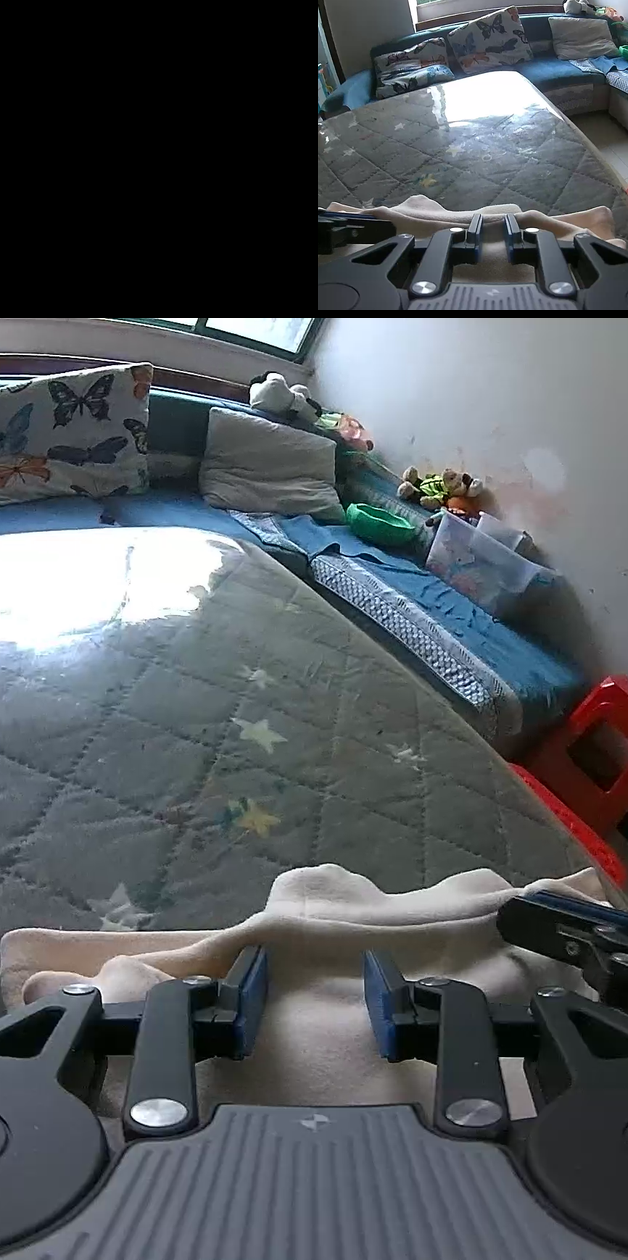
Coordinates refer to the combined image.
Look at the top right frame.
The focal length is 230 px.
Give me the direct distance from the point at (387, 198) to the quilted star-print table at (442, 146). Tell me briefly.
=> About 0.101 metres apart.
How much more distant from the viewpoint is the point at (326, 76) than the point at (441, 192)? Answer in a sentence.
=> The point at (326, 76) is farther by 3.139 metres.
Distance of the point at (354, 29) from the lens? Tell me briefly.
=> Somewhere near 1.690 metres.
